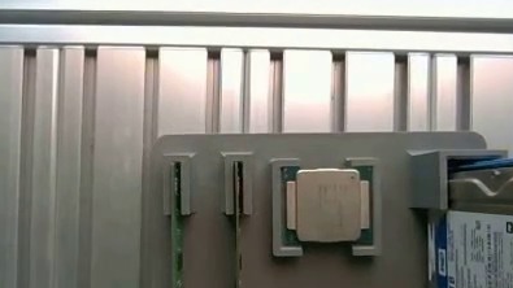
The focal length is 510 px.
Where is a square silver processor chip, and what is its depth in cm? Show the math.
Pixel: (327, 195)
Edge pixels: (328, 169), (328, 241)
Apparent span = 241 - 169 = 72 px
Real span ≈ 4.3 cm
Distance from the camera = focal length * real span / apparent span = 510 * 4.3 / 72 = 30.5 cm
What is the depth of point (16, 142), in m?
0.329
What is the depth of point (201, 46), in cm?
32.9
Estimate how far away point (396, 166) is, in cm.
31.7
